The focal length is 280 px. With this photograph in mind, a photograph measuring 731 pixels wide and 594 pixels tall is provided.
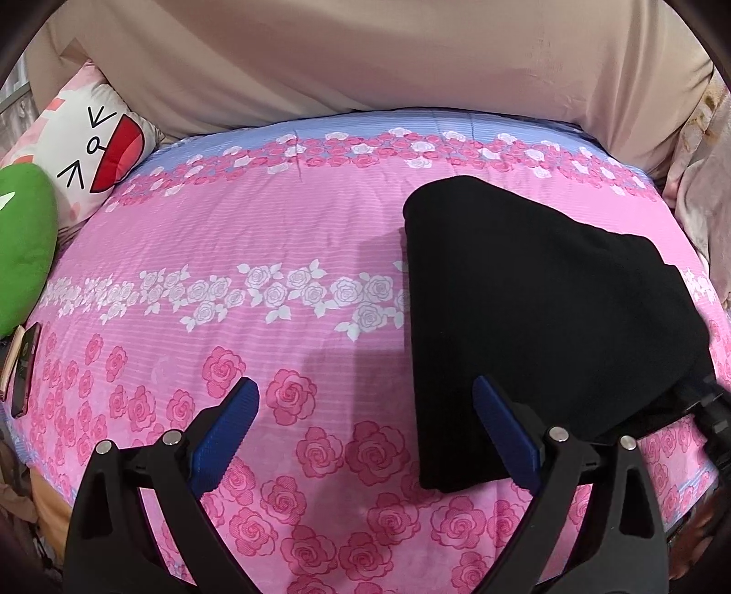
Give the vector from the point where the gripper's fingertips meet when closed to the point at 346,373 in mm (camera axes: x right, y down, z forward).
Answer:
(-12, 16, 52)

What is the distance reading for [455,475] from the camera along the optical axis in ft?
0.34

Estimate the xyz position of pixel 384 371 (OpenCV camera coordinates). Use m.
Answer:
(0.014, 0.049, 0.182)

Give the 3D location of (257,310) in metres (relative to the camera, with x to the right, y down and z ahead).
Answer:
(-0.086, 0.010, 0.215)

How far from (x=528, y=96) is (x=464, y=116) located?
0.13 m

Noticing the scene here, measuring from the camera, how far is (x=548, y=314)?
0.445 ft

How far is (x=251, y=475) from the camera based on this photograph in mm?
141

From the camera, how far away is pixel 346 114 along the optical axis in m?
0.45

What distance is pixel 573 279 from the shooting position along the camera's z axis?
0.15 meters

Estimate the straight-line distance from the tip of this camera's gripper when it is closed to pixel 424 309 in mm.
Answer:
52

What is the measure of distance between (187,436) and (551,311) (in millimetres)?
182

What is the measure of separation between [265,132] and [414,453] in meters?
0.55

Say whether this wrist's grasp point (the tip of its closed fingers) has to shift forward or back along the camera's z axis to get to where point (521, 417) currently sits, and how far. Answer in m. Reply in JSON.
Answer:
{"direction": "back", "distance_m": 0.056}

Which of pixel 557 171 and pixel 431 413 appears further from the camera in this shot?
pixel 557 171

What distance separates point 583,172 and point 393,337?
453 millimetres

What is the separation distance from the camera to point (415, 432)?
0.16m

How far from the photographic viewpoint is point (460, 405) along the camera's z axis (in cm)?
11.5

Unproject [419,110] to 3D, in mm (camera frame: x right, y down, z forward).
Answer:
(103, -345, 430)

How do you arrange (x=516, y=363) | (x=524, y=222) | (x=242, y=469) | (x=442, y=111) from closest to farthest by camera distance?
(x=516, y=363), (x=242, y=469), (x=524, y=222), (x=442, y=111)

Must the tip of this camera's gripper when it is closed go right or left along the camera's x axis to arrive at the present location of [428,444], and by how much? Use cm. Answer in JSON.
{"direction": "right", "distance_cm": 3.0}

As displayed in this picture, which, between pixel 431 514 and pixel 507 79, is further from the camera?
pixel 507 79

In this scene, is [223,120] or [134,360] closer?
[134,360]

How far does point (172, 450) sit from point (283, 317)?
0.15m

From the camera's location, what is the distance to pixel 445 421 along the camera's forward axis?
115 millimetres

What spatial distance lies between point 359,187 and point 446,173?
11.5 cm

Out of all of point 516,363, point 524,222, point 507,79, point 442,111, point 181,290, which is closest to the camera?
point 516,363

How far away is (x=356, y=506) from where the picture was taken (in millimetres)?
131
